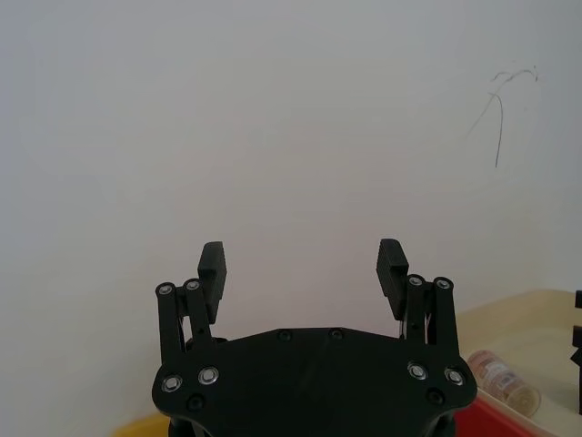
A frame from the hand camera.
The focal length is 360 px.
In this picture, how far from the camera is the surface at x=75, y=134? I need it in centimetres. 30.9
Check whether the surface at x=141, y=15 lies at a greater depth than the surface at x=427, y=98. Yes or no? no
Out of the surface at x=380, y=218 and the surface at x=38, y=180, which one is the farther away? surface at x=380, y=218
